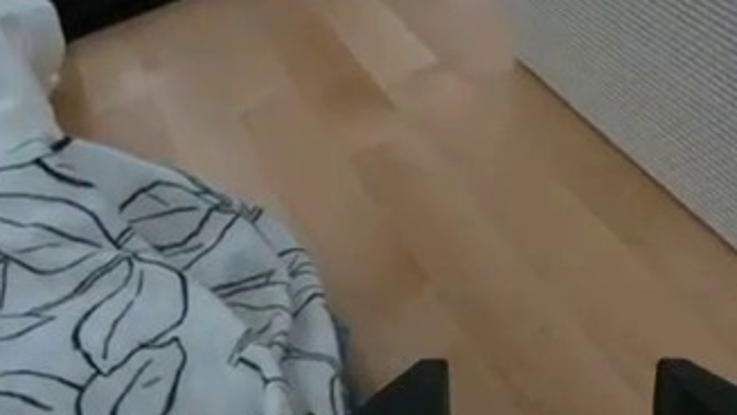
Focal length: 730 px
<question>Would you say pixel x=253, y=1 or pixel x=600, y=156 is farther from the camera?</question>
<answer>Pixel x=253, y=1.</answer>
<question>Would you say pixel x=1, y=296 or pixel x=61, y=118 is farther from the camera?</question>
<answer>Pixel x=61, y=118.</answer>
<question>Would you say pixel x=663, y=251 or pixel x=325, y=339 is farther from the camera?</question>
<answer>Pixel x=663, y=251.</answer>
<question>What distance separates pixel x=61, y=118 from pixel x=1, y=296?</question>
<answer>34.0 cm.</answer>
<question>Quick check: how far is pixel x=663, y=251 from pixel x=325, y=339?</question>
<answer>16.6 cm.</answer>
